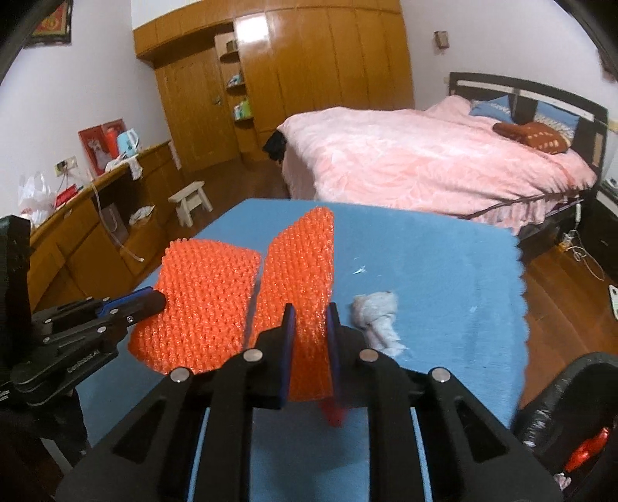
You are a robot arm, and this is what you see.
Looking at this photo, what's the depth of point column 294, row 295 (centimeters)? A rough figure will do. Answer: 15 cm
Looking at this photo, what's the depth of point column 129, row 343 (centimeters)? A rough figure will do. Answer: 14 cm
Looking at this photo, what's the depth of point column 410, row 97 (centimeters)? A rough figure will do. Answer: 264 cm
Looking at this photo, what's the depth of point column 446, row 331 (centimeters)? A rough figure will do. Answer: 21 cm
